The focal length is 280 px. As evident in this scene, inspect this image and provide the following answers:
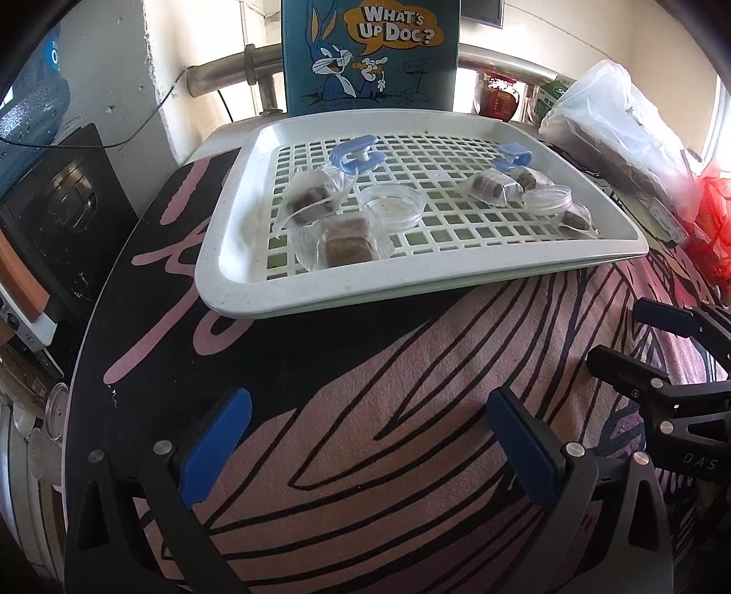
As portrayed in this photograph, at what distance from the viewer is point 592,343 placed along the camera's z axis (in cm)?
12.7

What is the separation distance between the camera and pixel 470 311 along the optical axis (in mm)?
141

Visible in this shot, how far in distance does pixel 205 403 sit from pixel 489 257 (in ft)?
0.471

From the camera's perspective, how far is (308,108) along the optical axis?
327 millimetres

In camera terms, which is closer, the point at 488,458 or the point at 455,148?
the point at 488,458

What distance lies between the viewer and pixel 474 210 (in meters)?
0.179

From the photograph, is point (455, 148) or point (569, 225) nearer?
point (569, 225)

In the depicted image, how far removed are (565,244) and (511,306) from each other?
0.048 m

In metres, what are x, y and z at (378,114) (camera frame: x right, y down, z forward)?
(0.012, -0.210, 0.256)

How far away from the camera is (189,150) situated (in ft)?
1.109

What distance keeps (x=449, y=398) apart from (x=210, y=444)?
9.6cm

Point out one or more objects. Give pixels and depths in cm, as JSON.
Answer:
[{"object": "white grid tray", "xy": [347, 288], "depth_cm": 10.2}]

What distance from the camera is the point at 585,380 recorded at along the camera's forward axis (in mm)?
114

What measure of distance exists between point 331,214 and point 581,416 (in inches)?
6.58

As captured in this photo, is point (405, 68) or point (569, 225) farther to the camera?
point (405, 68)

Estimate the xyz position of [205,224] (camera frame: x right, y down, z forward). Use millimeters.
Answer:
(-128, -65, 188)

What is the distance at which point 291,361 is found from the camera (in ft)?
0.409

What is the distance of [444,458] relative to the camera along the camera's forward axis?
98 millimetres
